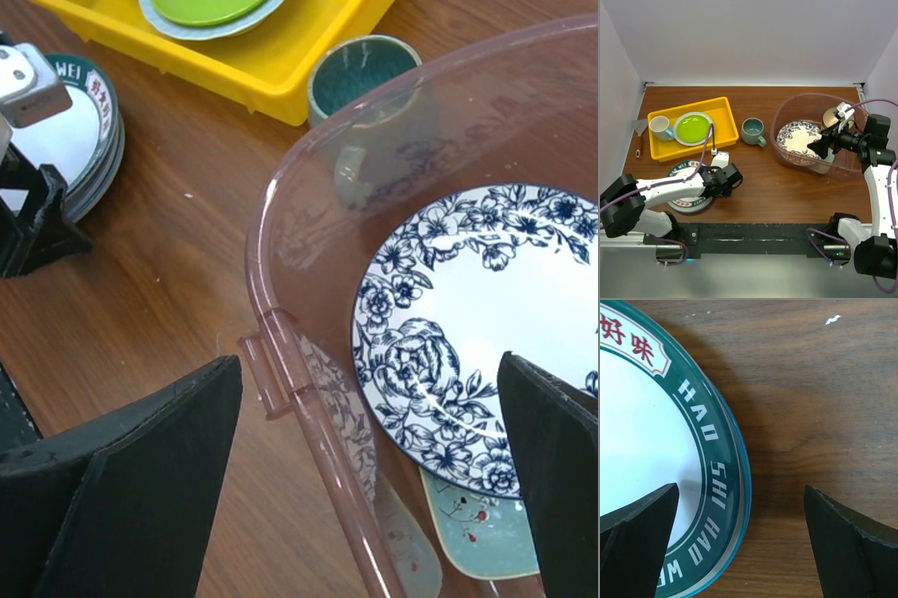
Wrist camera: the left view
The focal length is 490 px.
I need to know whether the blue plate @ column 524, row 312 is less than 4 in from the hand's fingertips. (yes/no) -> No
